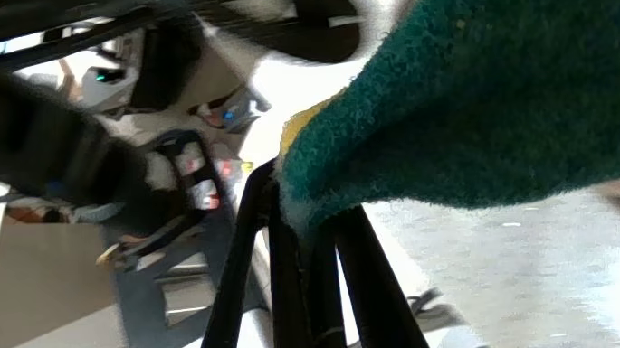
depth of the surface at (564,296)
A. 54 cm B. 15 cm C. 103 cm D. 29 cm
Answer: D
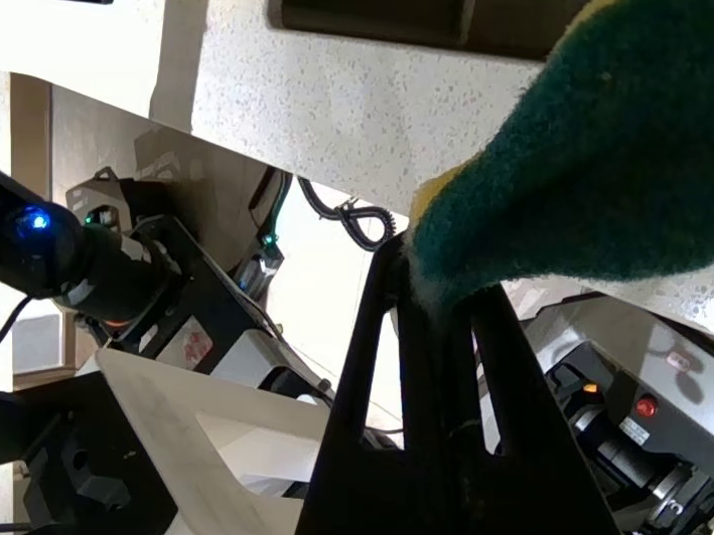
depth of the surface at (169,178)
A. 244 cm B. 59 cm C. 120 cm D. 29 cm
Answer: A
